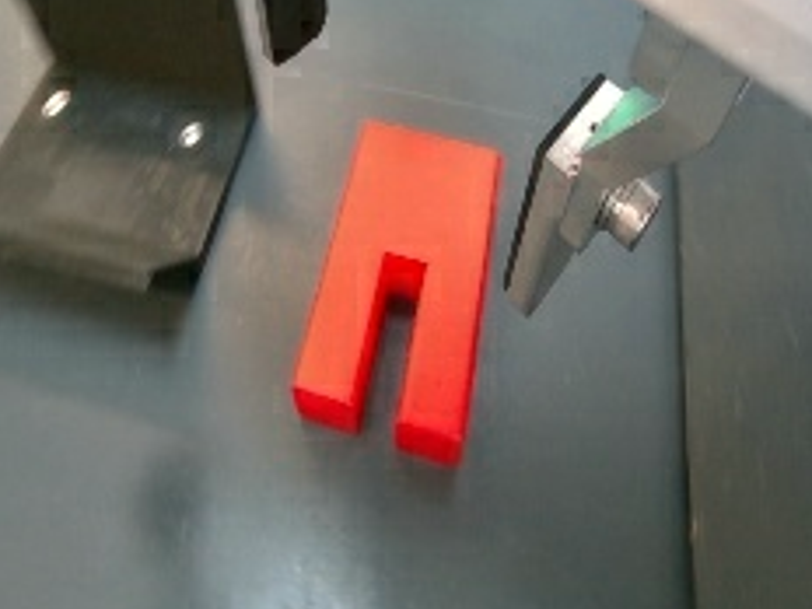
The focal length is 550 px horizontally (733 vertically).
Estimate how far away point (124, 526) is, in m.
0.200
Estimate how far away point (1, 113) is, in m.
0.290
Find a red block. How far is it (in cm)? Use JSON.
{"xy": [418, 208], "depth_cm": 22.8}
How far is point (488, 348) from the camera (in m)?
0.226
